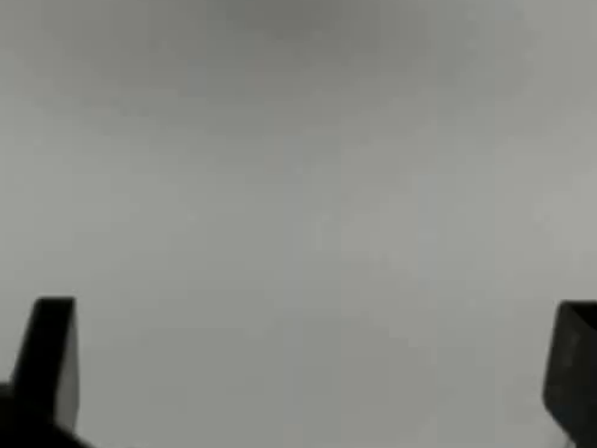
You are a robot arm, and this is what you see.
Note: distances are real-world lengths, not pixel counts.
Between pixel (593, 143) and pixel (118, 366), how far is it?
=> 0.314 metres
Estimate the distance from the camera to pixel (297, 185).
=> 0.531 metres
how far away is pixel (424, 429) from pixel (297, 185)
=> 0.184 metres
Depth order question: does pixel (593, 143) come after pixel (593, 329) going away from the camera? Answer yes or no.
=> yes
